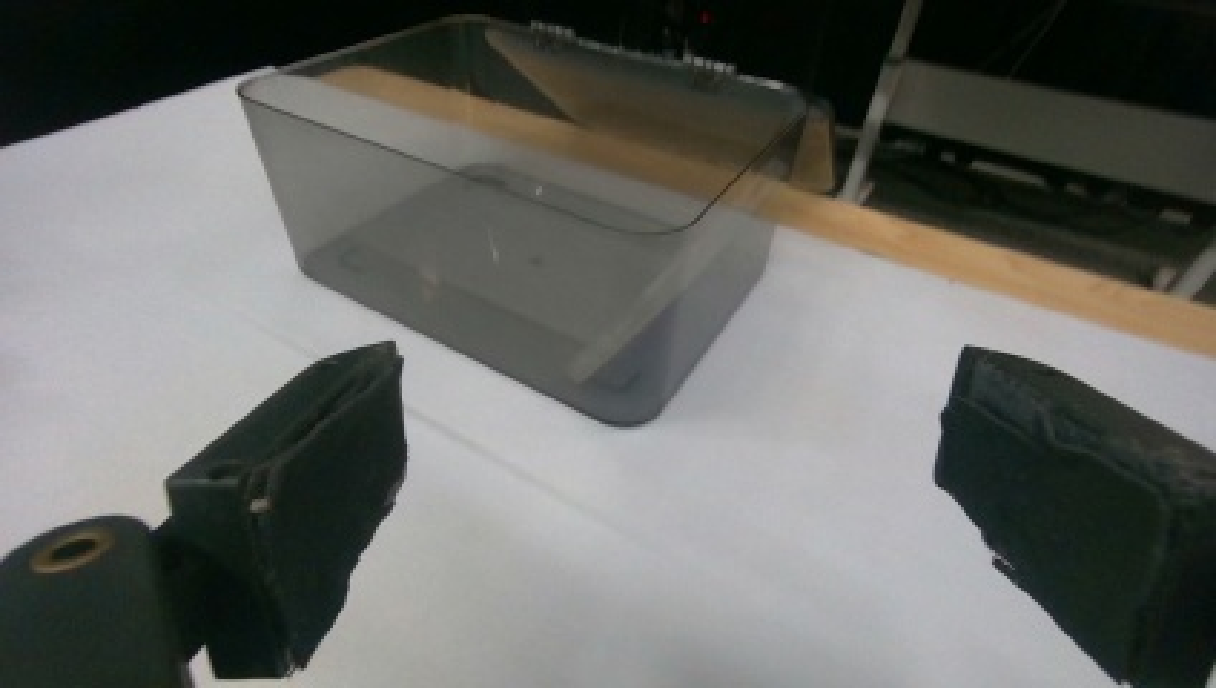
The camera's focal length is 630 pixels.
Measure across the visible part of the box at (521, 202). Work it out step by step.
Physical size ≈ 25.3 cm
Endpoints: (250, 125), (760, 270)
Size in the image = sqrt((760 - 250)^2 + (270 - 125)^2) = 530 px
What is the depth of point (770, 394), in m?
0.29
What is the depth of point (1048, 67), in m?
1.37
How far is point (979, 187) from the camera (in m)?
1.81
